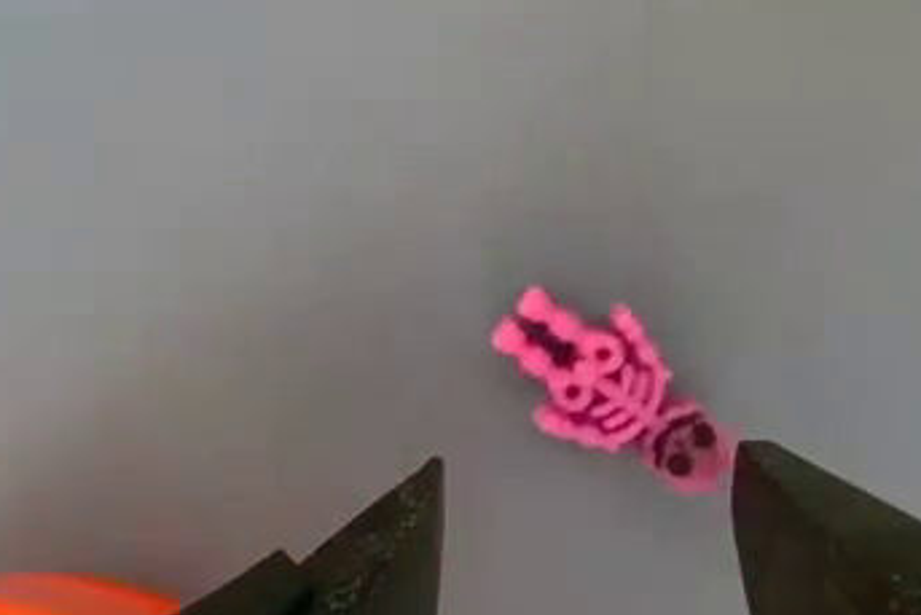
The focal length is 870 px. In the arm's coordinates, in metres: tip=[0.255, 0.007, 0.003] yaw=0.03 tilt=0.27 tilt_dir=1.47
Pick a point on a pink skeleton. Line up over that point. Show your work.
Pink skeleton: pixel (616, 406)
Spot straight below the gripper: (555, 458)
Gap right in the image: about 0.007 m
Gap up in the image: about 0.010 m
Image right, in the arm's axes = (cos(yaw), sin(yaw)) = (cos(0.03), sin(0.03)) = (1.000, 0.030)
Image up, in the arm's axes = (-sin(yaw), cos(yaw)) = (-0.030, 1.000)
Move = gap right * image right + gap up * image up = 0.007 * (1.000, 0.030) + 0.010 * (-0.030, 1.000) = (0.007, 0.010) m
New position = tip + move = (0.255, 0.007) + (0.007, 0.010) = (0.262, 0.017) m
Distance to move = sqrt(0.007^2 + 0.010^2) = 0.012 m
Lined up already (within 0.02 m)? 0.012 < 0.02, so yes
